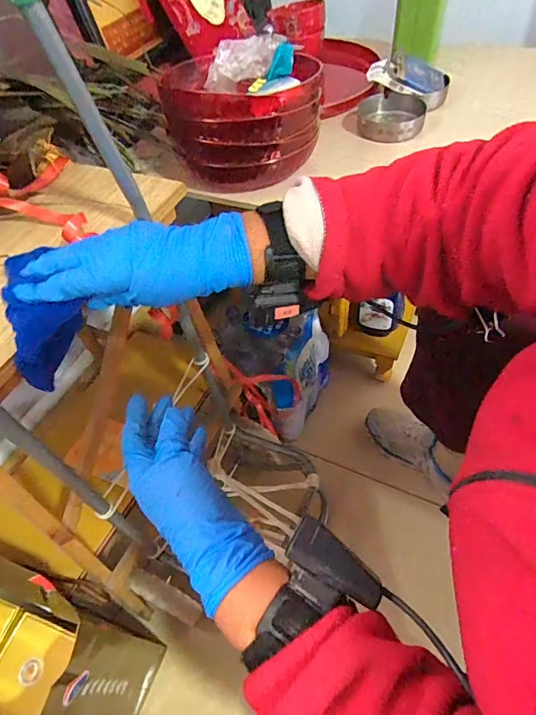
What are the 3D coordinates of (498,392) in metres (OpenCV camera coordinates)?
(0.171, 0.026, 0.326)

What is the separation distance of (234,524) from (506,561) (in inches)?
6.69

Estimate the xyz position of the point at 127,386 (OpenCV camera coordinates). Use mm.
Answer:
(-255, 52, 797)

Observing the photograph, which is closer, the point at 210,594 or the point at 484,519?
the point at 484,519

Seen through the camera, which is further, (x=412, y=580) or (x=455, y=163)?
(x=412, y=580)

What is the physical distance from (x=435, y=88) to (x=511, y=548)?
2.314ft

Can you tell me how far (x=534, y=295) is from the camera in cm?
28.7

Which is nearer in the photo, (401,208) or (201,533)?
(201,533)

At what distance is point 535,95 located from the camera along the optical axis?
2.807 feet

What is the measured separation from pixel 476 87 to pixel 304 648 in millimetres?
950

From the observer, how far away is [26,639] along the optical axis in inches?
21.68

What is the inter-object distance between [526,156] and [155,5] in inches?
25.78

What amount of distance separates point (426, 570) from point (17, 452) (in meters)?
0.826

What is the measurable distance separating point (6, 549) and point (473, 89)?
1.123 meters

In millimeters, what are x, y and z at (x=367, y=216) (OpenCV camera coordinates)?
(79, -111, 346)

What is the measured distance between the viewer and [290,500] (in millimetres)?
691

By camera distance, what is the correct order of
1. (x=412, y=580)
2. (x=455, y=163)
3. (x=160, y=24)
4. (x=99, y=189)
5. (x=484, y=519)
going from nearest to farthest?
(x=484, y=519), (x=455, y=163), (x=99, y=189), (x=160, y=24), (x=412, y=580)

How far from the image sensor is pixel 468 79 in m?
0.804

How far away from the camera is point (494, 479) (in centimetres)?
26.1

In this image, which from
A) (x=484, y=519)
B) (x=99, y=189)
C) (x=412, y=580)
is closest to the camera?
(x=484, y=519)

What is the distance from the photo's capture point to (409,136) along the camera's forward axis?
2.083 feet

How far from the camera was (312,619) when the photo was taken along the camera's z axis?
10.68 inches

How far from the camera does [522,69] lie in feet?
2.641
